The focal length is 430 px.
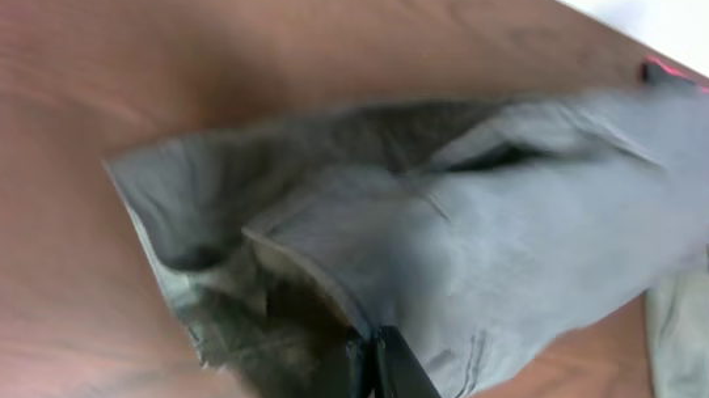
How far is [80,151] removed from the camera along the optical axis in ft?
1.075

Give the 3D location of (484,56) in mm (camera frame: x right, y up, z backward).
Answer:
(167, 183, -539)

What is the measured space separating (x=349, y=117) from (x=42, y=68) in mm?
252

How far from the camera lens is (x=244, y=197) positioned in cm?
35.6

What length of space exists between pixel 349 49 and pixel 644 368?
21.27 inches

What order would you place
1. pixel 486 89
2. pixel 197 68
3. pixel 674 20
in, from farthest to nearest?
pixel 674 20 > pixel 486 89 > pixel 197 68

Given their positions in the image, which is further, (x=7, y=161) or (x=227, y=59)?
(x=227, y=59)

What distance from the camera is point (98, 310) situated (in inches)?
12.18

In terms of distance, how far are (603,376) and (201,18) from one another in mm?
589

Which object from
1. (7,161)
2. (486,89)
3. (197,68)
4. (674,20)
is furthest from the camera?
(674,20)

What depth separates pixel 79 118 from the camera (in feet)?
1.090

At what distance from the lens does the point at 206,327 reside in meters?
0.320

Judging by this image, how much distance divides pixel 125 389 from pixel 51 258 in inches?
4.17

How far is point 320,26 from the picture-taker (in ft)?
1.461

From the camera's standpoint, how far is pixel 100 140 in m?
0.335

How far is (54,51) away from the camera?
1.102 ft

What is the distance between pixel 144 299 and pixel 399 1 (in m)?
0.412

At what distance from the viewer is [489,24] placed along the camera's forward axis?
1.828 feet

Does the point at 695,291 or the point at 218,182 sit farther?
the point at 695,291

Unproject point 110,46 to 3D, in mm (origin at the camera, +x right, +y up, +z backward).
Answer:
(-200, 126, -354)

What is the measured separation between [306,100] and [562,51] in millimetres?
422

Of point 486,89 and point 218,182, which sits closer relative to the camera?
point 218,182

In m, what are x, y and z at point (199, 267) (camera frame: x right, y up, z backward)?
(-0.117, -0.052, -0.326)
